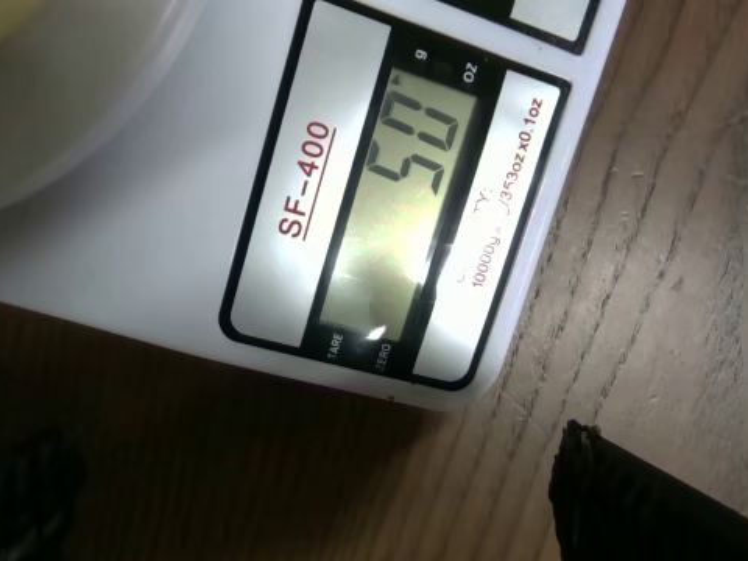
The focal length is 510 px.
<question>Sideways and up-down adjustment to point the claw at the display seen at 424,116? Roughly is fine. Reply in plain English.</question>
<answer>You'd go 21 mm to the right and 58 mm up.</answer>
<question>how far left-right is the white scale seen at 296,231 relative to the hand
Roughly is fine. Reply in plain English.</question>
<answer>That's 4 mm to the left.</answer>
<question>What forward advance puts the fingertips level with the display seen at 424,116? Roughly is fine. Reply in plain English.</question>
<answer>Roughly 33 mm.</answer>
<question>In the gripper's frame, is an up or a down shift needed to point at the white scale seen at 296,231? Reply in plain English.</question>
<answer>In the gripper's own frame, the vertical direction toward the white scale seen at 296,231 is up.</answer>
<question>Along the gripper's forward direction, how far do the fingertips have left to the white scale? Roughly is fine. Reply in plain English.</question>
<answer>23 mm in the pointing direction.</answer>
